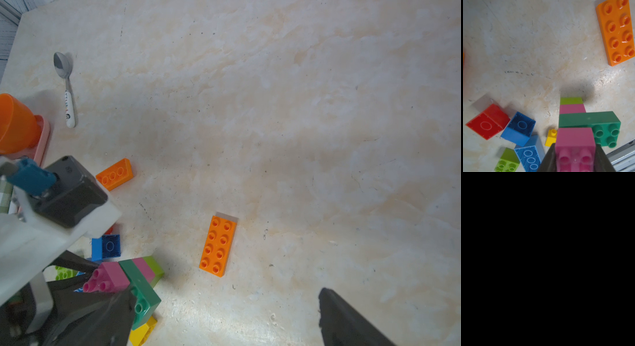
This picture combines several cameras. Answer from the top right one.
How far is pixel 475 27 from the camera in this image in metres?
0.125

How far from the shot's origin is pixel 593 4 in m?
0.098

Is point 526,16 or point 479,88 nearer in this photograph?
point 526,16

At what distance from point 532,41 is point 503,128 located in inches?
4.28

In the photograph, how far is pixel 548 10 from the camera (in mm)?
107

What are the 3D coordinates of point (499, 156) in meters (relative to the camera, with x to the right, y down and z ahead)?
(-0.085, 0.119, 0.198)

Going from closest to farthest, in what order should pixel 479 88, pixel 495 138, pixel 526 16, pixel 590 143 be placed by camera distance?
1. pixel 590 143
2. pixel 526 16
3. pixel 479 88
4. pixel 495 138

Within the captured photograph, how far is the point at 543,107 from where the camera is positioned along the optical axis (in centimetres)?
15.0

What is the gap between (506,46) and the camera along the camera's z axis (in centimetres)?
12.7

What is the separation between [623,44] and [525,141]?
0.164 metres

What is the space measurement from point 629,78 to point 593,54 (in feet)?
0.205

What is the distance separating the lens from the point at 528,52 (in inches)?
4.95

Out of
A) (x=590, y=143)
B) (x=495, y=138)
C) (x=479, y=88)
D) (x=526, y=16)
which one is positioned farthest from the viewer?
(x=495, y=138)

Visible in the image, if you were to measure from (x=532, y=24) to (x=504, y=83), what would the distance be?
0.250ft

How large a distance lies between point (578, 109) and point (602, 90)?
1.85 inches

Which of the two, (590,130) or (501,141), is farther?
(501,141)

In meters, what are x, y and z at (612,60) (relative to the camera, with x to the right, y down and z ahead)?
(0.075, -0.028, 0.104)

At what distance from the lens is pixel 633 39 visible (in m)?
0.093

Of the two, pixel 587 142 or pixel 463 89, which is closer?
pixel 587 142

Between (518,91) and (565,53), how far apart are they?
0.260 ft

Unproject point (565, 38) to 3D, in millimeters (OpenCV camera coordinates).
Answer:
(20, -51, 113)

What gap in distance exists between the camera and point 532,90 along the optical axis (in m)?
0.143

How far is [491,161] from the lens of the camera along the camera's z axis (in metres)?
0.205
